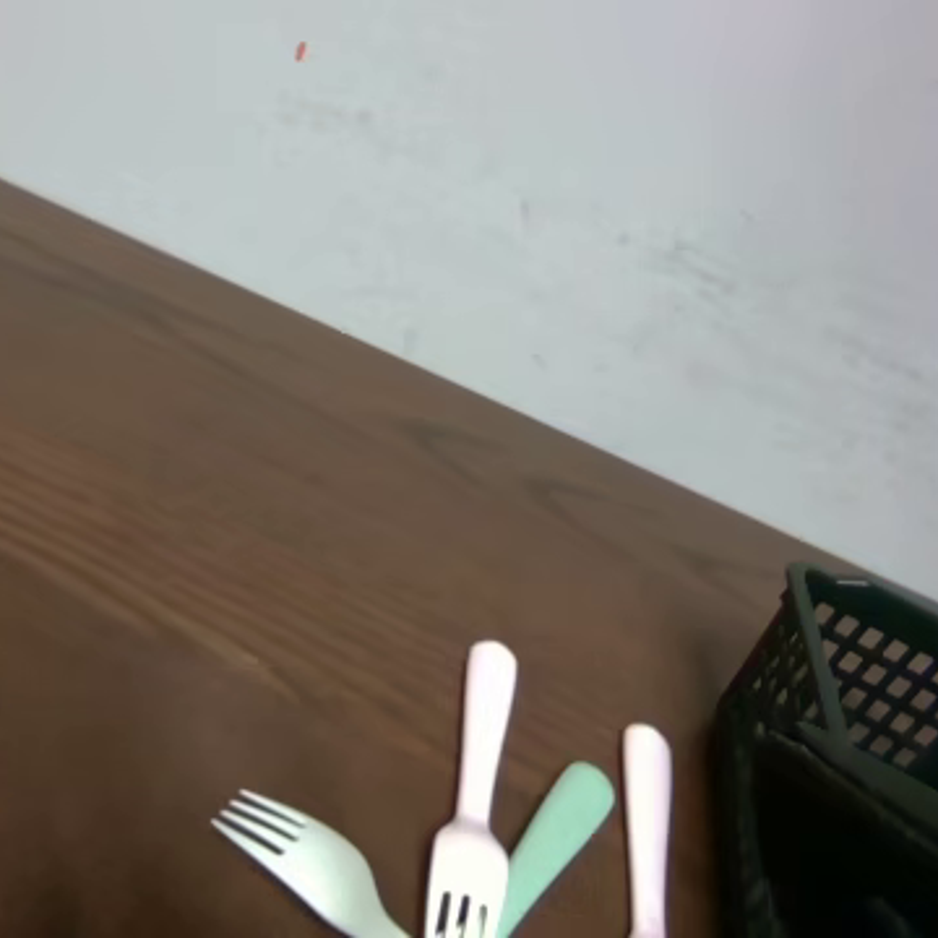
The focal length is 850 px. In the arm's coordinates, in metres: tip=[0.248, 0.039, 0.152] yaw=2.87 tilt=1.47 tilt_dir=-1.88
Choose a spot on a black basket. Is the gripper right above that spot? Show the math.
Black basket: at (871, 673)
Going straight down, the gripper lands: below the image
Offset right in the image ≈ 0.298 m
Offset up in the image ≈ 0.215 m
Image right, in the arm's axes = (cos(yaw), sin(yaw)) = (cos(2.87), sin(2.87)) = (-0.963, 0.268)
Image up, in the arm's axes = (-sin(yaw), cos(yaw)) = (-0.268, -0.963)
Move = offset right × image right + offset up × image up = 0.298 × (-0.963, 0.268) + 0.215 × (-0.268, -0.963) = (-0.345, -0.127) m
Goal = tip + move = (0.248, 0.039) + (-0.345, -0.127) = (-0.097, -0.088) m
Length of the move = √((-0.345)² + (-0.127)²) = 0.368 m
Lined up (within 0.02 m)? 0.368 ≥ 0.02, so no
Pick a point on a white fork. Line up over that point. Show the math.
White fork: at (472, 861)
Going straight down, the gripper lands: below the image
Offset right in the image ≈ 0.114 m
Offset up in the image ≈ 0.118 m
Image right, in the arm's axes = (cos(yaw), sin(yaw)) = (cos(2.87), sin(2.87)) = (-0.963, 0.268)
Image up, in the arm's axes = (-sin(yaw), cos(yaw)) = (-0.268, -0.963)
Move = offset right × image right + offset up × image up = 0.114 × (-0.963, 0.268) + 0.118 × (-0.268, -0.963) = (-0.141, -0.083) m
Goal = tip + move = (0.248, 0.039) + (-0.141, -0.083) = (0.107, -0.044) m
Length of the move = √((-0.141)² + (-0.083)²) = 0.164 m
Lined up before the move (within 0.02 m)? 0.164 ≥ 0.02, so no
